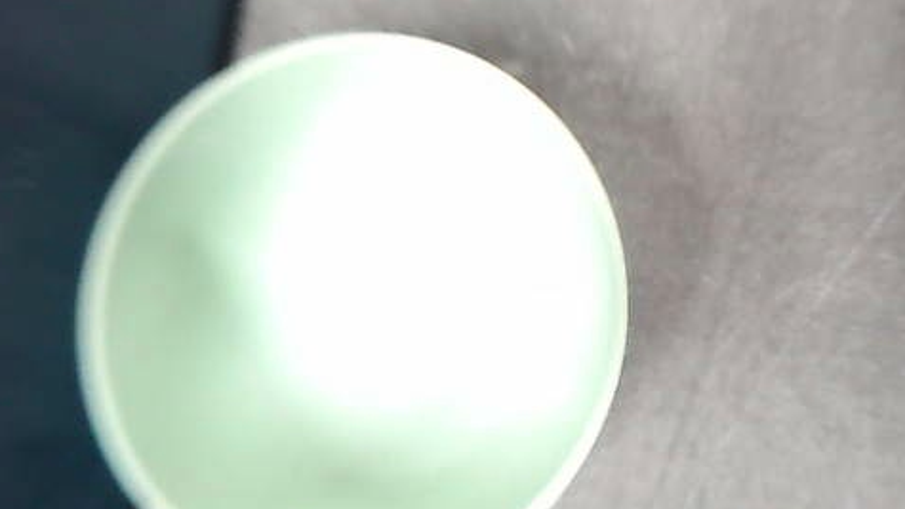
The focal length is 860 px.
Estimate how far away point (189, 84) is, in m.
0.273
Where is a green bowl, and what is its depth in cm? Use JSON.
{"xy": [355, 292], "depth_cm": 26.5}
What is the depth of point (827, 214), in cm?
24.3
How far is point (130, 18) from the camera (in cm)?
27.9
